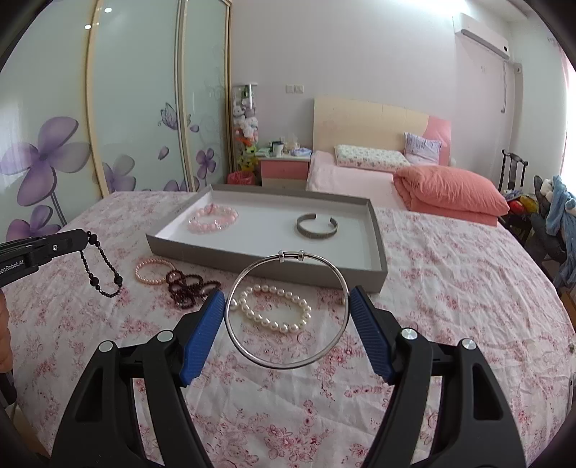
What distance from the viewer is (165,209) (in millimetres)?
428

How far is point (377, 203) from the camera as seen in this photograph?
3.898 ft

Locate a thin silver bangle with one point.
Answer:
[248, 351]

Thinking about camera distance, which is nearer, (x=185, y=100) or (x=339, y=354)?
(x=339, y=354)

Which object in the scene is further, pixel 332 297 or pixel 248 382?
pixel 332 297

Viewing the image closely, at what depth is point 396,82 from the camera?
1.66 metres

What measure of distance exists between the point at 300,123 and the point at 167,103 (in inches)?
52.27

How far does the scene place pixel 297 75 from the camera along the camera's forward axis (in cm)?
180.1

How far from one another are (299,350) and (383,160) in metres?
1.83

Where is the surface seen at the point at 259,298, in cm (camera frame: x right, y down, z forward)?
(-3.1, 7.2, 23.9)

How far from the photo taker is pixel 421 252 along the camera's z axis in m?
0.31

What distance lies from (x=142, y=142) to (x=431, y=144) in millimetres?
2435

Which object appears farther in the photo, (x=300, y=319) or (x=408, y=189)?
(x=408, y=189)

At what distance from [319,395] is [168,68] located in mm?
1754

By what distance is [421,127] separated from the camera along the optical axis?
1780 mm

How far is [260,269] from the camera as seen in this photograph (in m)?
0.26

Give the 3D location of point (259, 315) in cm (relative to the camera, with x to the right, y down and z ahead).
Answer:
(-2.9, 8.4, 21.9)

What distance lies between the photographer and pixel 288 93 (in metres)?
1.91
